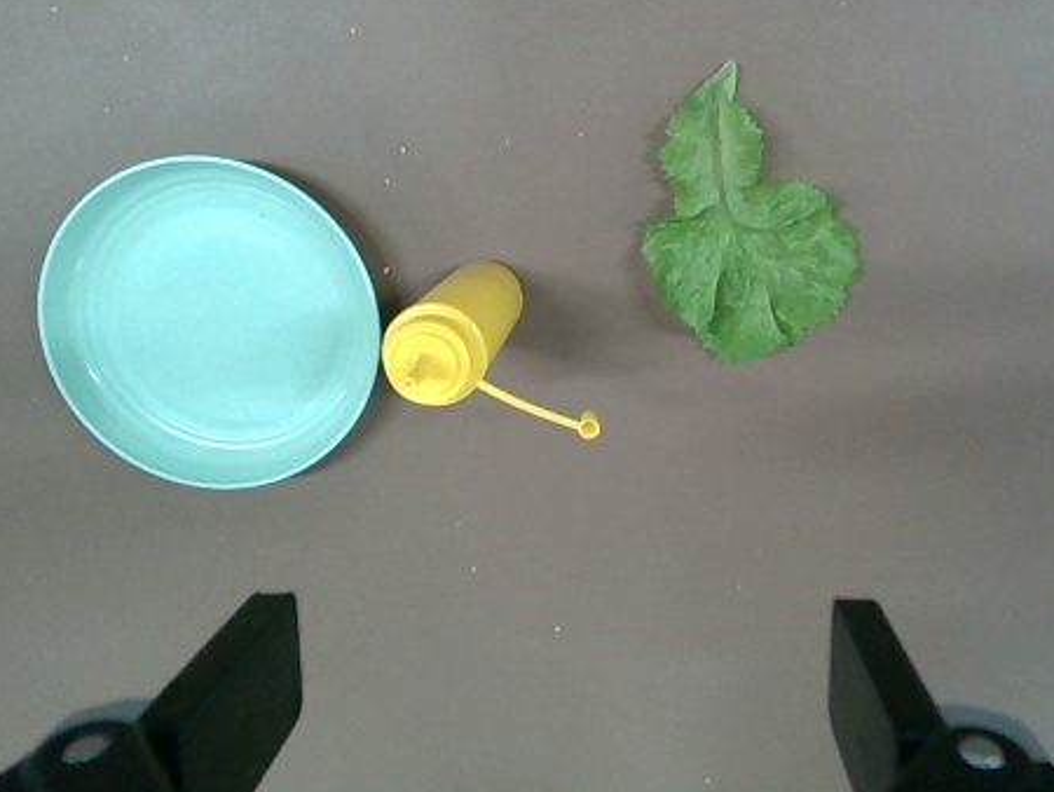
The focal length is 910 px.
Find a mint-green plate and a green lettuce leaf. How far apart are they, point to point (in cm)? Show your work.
Mint-green plate: pixel (209, 308), depth ~ 54.1 cm
Green lettuce leaf: pixel (755, 263), depth ~ 53.2 cm
Difference across the image ~ 32.6 cm
Depth difference = 54.1 - 53.2 = 0.9 cm
Straight-line distance = sqrt(difference across the image**2 + depth difference**2) = sqrt(32.6**2 + 0.9**2) = 32.6 cm
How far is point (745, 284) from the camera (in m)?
0.534
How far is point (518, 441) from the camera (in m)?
0.563
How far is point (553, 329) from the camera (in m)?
0.550
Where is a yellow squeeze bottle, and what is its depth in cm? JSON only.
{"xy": [443, 343], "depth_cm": 39.5}
